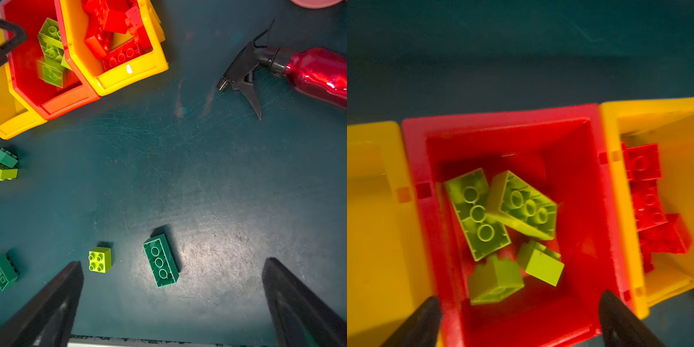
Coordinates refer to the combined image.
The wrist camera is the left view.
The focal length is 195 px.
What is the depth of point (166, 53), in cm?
30.6
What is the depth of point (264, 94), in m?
0.261
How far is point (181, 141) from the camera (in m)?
0.299
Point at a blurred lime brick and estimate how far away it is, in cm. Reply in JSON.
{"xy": [50, 73], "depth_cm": 34.2}
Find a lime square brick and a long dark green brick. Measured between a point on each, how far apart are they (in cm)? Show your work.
Lime square brick: pixel (100, 259), depth: about 32.8 cm
Long dark green brick: pixel (160, 264), depth: about 29.3 cm
Offset across the image: about 10.3 cm
Depth offset = 32.8 - 29.3 = 3.5 cm
Straight-line distance = sqrt(offset across the image^2 + depth offset^2) = sqrt(10.3^2 + 3.5^2) = 10.9 cm
